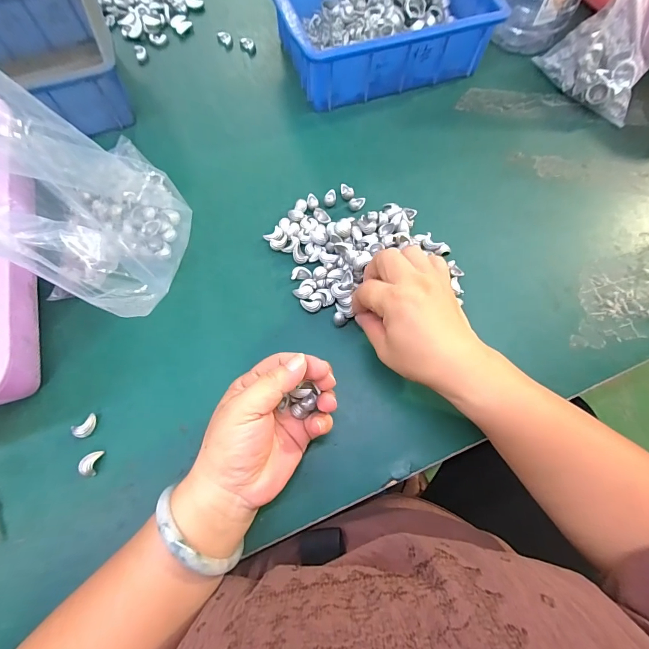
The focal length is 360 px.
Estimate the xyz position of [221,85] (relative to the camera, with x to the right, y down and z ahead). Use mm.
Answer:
(-132, -307, 456)

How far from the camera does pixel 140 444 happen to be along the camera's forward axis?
29.7cm

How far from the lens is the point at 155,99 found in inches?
17.38

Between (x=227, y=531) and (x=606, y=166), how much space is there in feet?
1.739

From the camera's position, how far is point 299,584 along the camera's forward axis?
207 millimetres

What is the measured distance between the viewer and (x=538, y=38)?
18.33 inches

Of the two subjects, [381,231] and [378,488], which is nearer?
[378,488]

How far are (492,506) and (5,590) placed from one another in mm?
486

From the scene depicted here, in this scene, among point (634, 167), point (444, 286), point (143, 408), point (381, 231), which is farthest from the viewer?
point (634, 167)

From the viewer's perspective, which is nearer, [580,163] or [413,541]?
[413,541]

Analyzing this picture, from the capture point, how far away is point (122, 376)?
0.314 m

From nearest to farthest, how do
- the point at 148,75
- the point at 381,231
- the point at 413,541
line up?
the point at 413,541
the point at 381,231
the point at 148,75

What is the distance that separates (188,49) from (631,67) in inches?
21.05

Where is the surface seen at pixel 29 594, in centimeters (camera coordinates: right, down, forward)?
(-21.4, 19.6, 25.7)

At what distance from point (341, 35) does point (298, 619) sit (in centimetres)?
55.8

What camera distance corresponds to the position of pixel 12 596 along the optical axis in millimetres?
256

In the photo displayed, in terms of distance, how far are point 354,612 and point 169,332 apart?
0.842 feet

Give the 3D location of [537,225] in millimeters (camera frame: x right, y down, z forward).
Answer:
(229, -106, 381)

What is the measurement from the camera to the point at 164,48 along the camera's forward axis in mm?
469

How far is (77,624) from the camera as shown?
20.7cm

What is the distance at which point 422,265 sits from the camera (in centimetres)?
27.8

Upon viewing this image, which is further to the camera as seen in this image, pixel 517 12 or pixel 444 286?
pixel 517 12

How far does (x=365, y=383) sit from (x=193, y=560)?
7.08 inches
